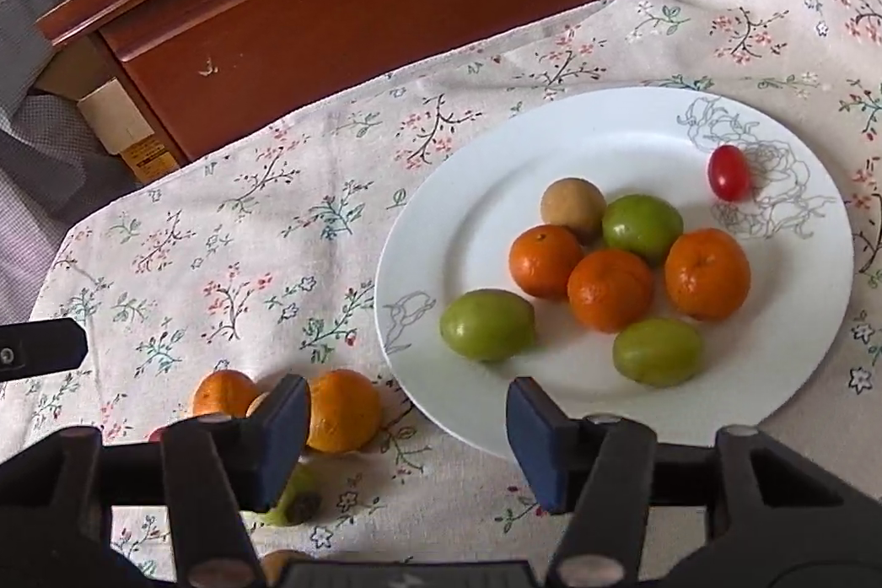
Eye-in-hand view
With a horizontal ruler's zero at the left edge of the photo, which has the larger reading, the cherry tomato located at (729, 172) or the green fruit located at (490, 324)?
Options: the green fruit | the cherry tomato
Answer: the cherry tomato
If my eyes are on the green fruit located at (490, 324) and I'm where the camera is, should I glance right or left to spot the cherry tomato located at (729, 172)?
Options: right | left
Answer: right
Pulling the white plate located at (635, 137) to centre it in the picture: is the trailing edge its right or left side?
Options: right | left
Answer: right
